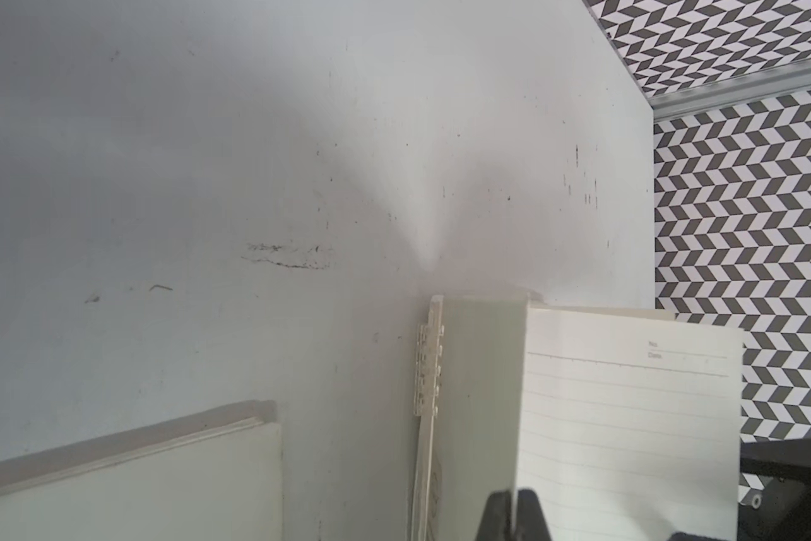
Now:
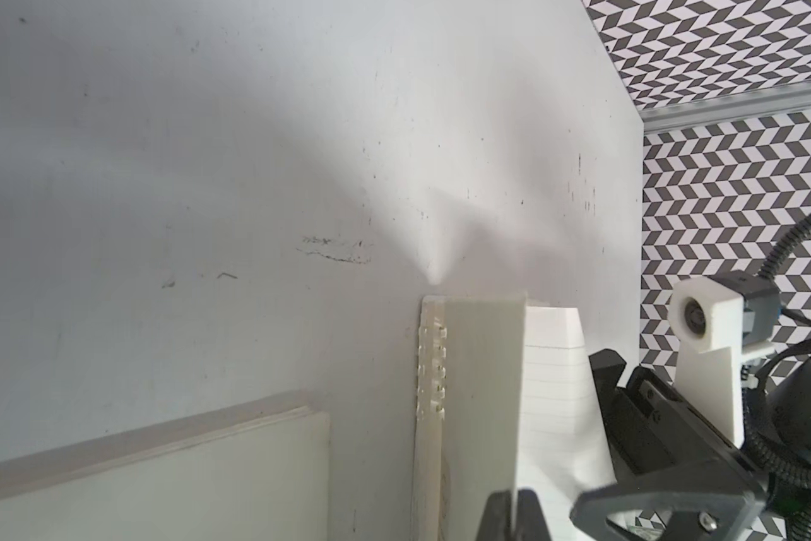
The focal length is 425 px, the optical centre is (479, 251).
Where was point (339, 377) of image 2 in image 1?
[296, 385]
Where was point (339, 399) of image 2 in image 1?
[297, 408]
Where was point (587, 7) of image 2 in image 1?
out of view
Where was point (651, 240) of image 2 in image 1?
[665, 231]
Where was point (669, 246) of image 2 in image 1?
[685, 236]
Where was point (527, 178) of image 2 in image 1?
[515, 173]
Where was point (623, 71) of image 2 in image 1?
[628, 57]
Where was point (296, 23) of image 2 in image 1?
[233, 26]
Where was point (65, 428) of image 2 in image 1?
out of view
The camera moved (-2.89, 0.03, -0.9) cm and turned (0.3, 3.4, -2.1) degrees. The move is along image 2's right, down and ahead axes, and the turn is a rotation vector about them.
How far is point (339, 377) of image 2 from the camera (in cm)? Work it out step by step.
Same point in image 1: (296, 385)
Lens distortion: small
Without the rotation = (296, 385) rotated by (-0.3, -3.4, 2.1) degrees = (260, 384)
Disparity in x = 260 − 339 = -79 px
Pixels from centre = 260 − 479 = -219 px
Depth = (focal length × move right − pixels from centre × move ahead) ÷ disparity = (425 × (-2.89) − (-219) × (-0.9)) ÷ (-79) = (-1228.25 − 197.1) ÷ (-79) = -1425.35 ÷ (-79) = 18.0 cm
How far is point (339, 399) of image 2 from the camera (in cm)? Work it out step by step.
Same point in image 1: (297, 408)
Lens distortion: small, but non-square pixels can throw off triangulation
Depth ≈ 18.0 cm
